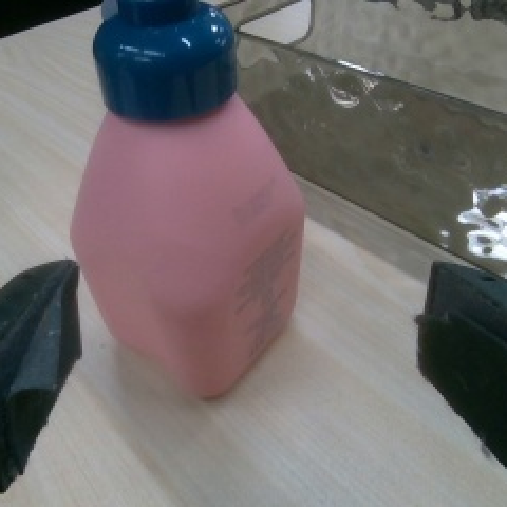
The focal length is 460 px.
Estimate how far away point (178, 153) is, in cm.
12.2
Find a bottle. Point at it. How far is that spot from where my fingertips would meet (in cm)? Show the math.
Where the fingertips would meet: at (242, 288), depth ≈ 11.2 cm
Bottle: at (186, 227), depth ≈ 12.9 cm
Forward = object depth − fingertip depth = 12.9 − 11.2 = 1.7 cm
Right of the fingertips ≈ -1.4 cm
Down from the fingertips ≈ -1.6 cm
Distance = √(forward² + right² + down²) = √(1.7² + (-1.4)² + (-1.6)²) = 2.7 cm
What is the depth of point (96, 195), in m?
0.14
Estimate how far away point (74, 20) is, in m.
0.52
